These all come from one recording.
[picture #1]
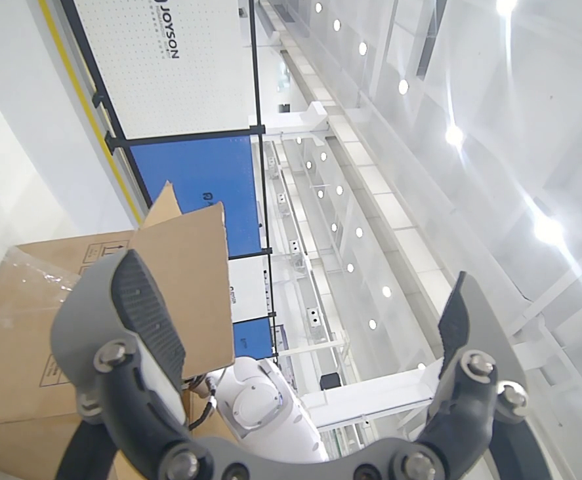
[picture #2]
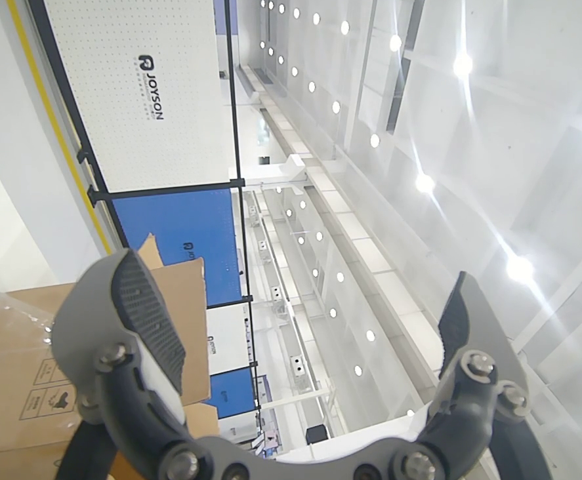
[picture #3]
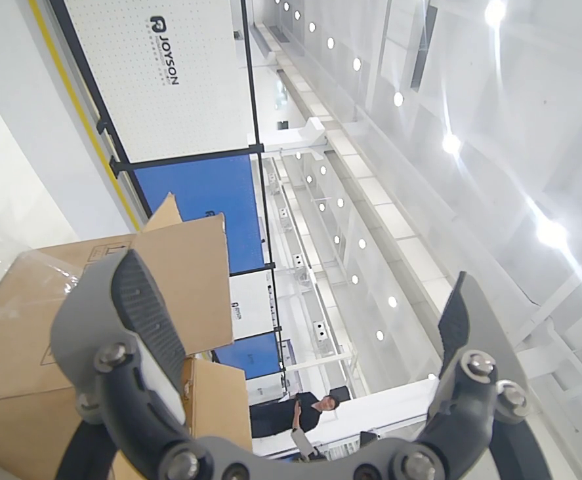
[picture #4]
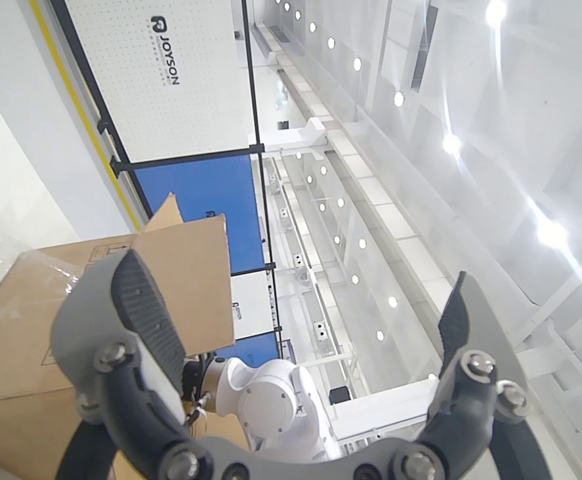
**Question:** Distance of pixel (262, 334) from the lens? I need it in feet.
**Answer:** 14.3ft

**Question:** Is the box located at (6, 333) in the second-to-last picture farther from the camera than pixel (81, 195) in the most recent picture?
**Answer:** no

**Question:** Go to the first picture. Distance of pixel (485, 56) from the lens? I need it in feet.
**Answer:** 12.7ft

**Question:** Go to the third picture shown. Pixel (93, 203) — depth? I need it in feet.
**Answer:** 6.8ft

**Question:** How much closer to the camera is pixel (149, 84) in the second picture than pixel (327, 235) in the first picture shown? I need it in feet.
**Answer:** 19.3ft

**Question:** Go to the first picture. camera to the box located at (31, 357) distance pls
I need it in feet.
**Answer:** 0.9ft

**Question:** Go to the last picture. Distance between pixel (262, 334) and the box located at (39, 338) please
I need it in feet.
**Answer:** 14.0ft

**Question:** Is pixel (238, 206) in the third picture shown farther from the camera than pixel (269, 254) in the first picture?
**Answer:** no

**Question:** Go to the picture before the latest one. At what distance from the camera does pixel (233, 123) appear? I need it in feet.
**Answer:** 8.2ft

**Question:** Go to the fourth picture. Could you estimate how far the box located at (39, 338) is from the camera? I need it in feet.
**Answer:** 1.0ft

